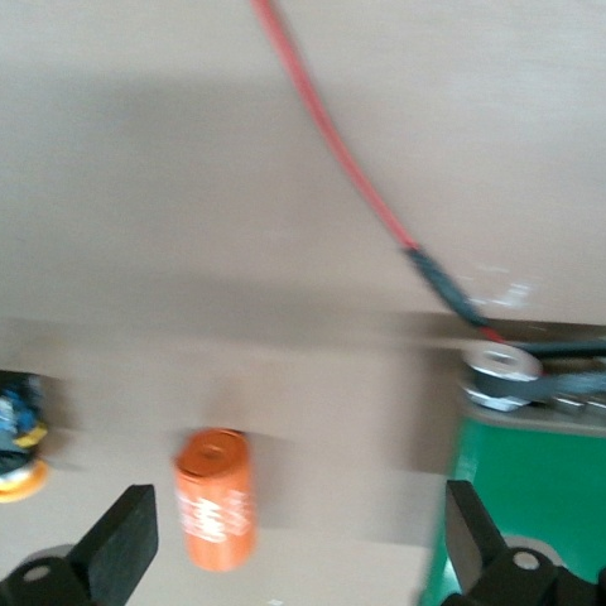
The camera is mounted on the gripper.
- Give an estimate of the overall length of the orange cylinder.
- Approximately 9.1 centimeters.
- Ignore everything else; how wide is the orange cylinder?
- Approximately 4.4 centimeters.
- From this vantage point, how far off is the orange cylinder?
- Approximately 28.5 centimeters.
